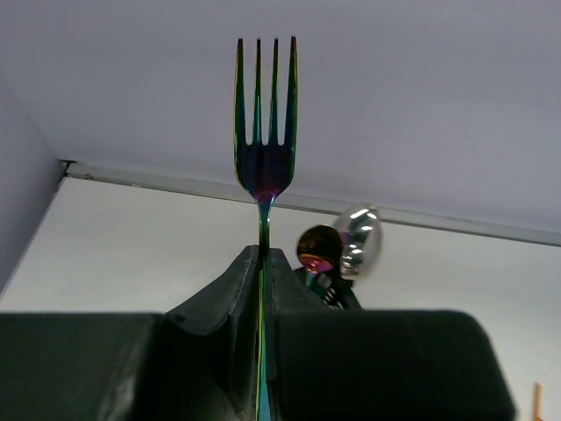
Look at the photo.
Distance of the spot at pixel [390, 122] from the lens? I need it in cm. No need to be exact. 41cm.
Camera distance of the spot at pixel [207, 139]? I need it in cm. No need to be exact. 47cm.
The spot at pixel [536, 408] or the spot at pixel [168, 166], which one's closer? The spot at pixel [536, 408].
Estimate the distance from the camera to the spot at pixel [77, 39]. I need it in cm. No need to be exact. 37cm.
